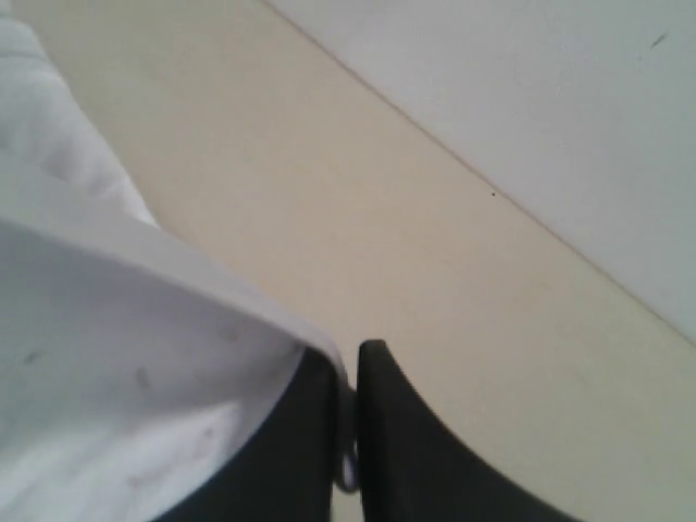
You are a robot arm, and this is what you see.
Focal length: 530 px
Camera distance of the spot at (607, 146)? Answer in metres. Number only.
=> 0.216
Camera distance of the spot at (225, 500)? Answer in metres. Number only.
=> 0.062
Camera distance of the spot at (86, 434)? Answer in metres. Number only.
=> 0.152
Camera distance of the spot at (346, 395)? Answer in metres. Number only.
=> 0.106
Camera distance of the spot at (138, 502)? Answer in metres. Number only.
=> 0.149
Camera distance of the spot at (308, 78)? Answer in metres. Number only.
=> 0.245
